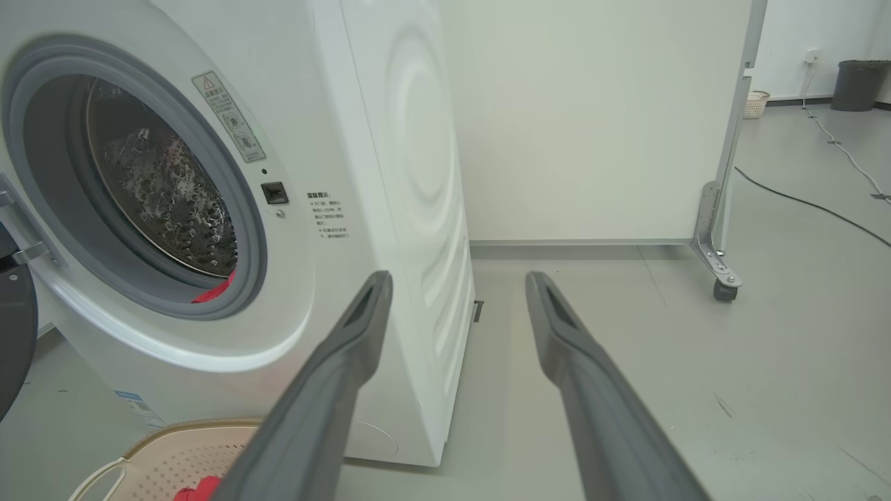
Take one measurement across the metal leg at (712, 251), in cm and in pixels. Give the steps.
Actual size ≈ 25.1 cm
Endpoints: (701, 198), (724, 300)
Apparent size = √((724 - 701)² + (300 - 198)²) = 105 px
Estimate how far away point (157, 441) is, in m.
0.49
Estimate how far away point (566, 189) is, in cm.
86.6
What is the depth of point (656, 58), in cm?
67.6
